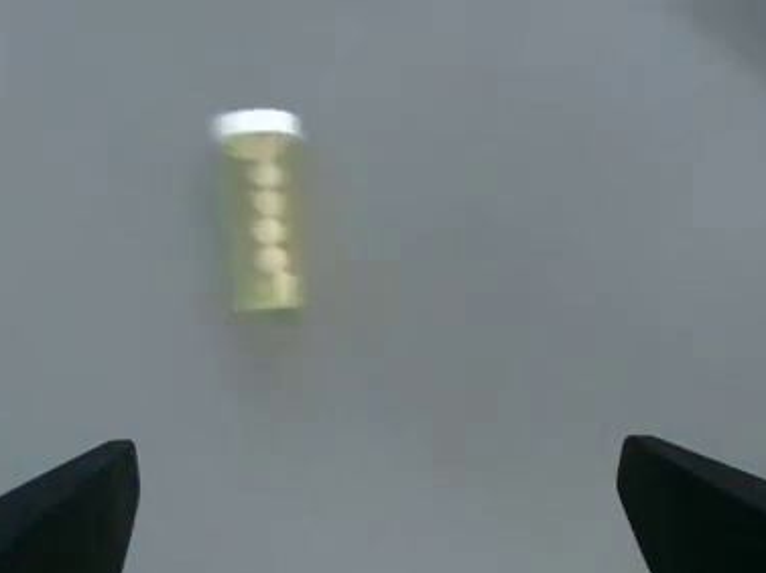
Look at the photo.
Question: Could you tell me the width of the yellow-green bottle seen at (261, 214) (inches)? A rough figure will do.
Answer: Approximately 1 inch.

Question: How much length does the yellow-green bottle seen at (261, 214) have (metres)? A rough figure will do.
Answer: Approximately 0.07 metres.

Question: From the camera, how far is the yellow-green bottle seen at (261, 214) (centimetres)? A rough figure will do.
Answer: Approximately 22 centimetres.

